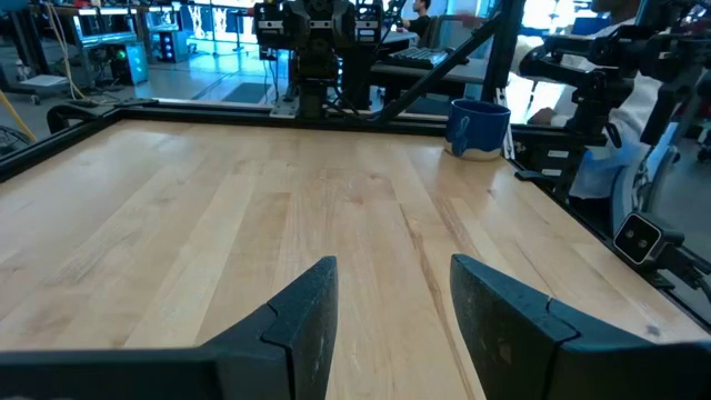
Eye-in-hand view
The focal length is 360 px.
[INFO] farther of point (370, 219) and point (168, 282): point (370, 219)
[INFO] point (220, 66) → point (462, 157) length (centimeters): 453.4
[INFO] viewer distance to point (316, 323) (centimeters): 7.5
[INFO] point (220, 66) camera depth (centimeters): 442.0
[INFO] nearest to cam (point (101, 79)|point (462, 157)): point (462, 157)
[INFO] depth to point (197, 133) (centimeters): 64.2
